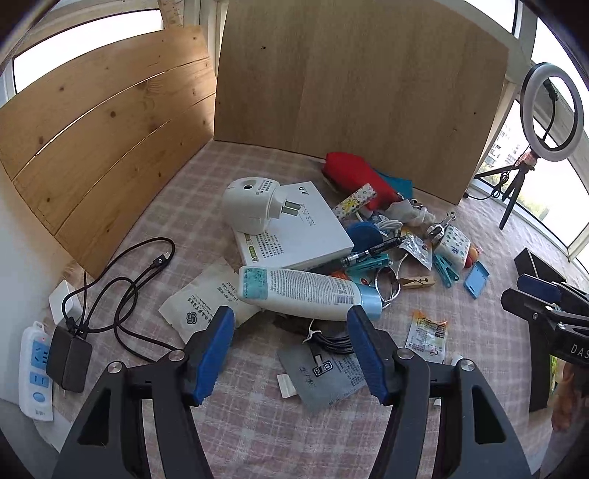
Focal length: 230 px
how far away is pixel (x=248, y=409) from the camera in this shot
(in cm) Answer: 16.6 cm
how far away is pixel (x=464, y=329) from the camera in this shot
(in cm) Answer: 22.8 cm
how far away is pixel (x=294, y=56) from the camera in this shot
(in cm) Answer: 28.3 cm
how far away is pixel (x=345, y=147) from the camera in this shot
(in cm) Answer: 38.0 cm
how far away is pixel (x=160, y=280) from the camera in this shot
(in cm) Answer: 23.0 cm
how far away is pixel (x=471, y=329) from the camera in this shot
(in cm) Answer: 22.8 cm
